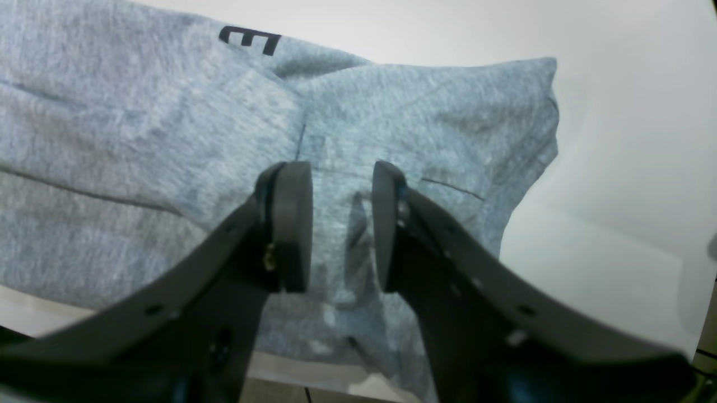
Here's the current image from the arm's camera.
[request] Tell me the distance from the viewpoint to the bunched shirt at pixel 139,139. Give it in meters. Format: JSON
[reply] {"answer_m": 0.161}
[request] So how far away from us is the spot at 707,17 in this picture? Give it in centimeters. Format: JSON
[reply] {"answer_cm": 23.8}
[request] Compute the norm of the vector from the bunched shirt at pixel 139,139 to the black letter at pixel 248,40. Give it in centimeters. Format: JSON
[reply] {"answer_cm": 8.2}
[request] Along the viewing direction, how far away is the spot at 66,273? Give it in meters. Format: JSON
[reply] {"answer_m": 0.176}
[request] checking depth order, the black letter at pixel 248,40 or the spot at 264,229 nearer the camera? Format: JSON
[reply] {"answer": "spot at 264,229"}
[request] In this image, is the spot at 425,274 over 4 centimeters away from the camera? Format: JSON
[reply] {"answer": true}
